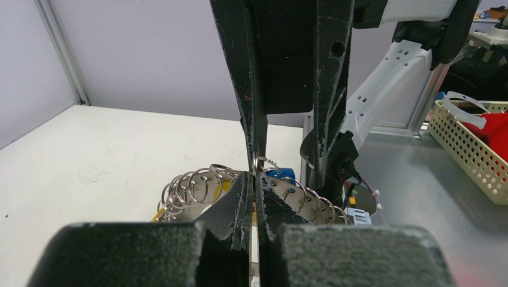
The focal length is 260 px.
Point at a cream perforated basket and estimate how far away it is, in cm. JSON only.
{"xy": [486, 167], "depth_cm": 50.7}
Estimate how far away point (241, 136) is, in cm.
66.0
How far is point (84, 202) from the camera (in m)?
0.475
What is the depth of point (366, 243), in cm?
3.2
